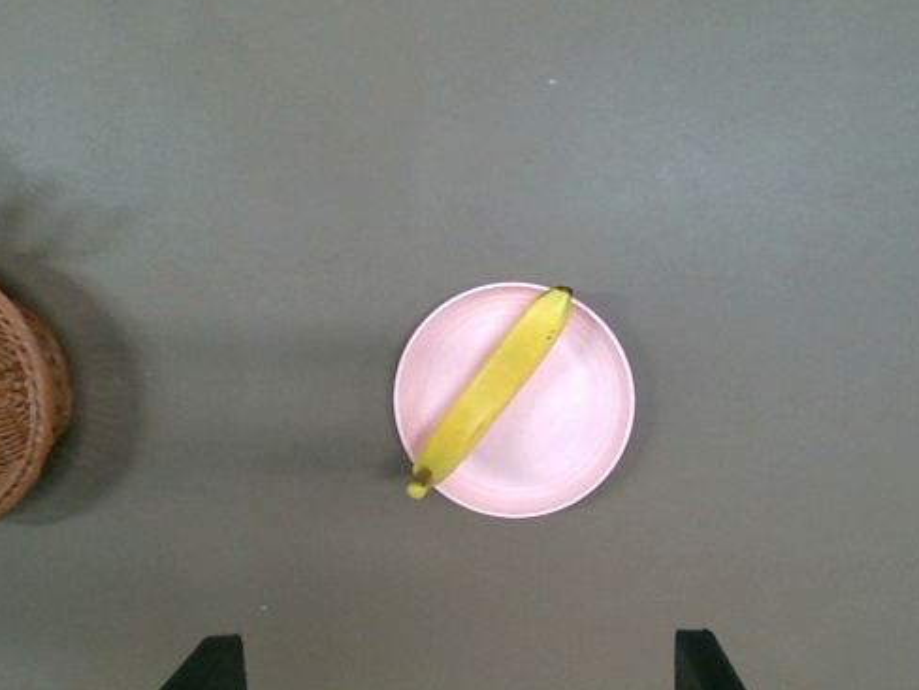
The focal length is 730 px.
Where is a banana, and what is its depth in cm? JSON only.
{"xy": [515, 359], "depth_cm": 57.4}
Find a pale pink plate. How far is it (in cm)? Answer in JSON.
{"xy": [556, 442], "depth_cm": 62.0}
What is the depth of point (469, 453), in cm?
62.7
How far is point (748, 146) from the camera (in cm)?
56.8
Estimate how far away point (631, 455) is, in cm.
62.2
